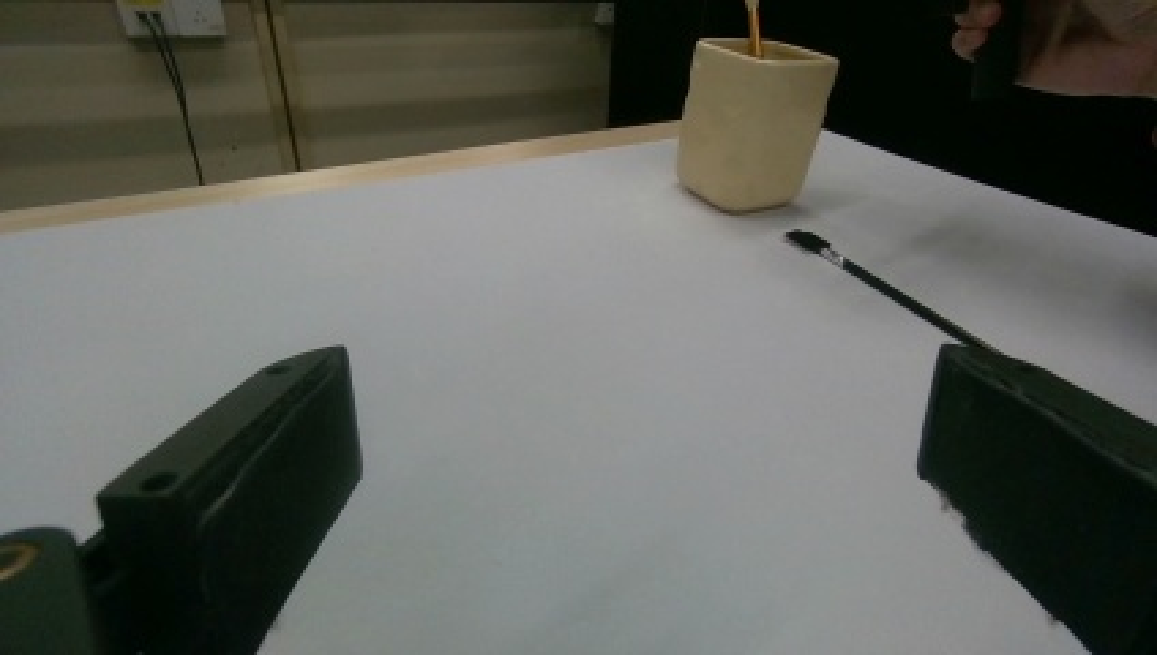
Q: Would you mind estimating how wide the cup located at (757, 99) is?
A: About 98 mm.
